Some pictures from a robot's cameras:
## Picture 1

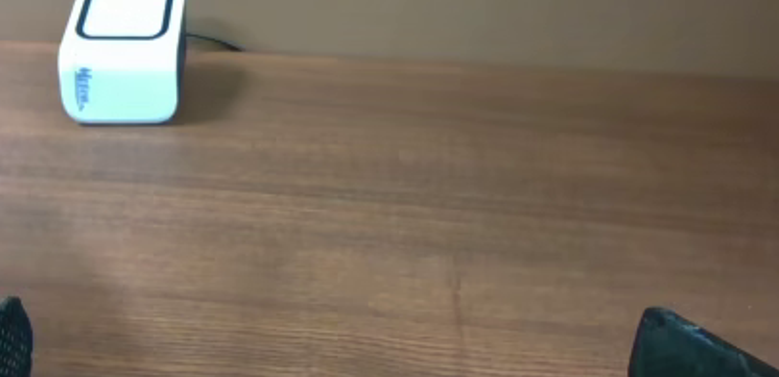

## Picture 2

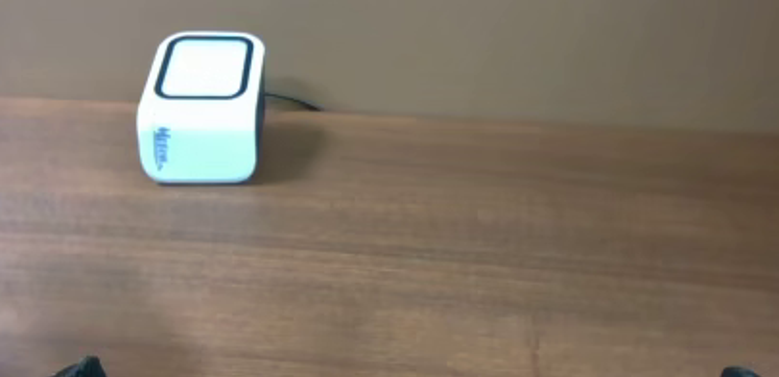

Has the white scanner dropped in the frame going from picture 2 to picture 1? No.
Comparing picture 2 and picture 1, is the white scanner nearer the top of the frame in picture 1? Yes.
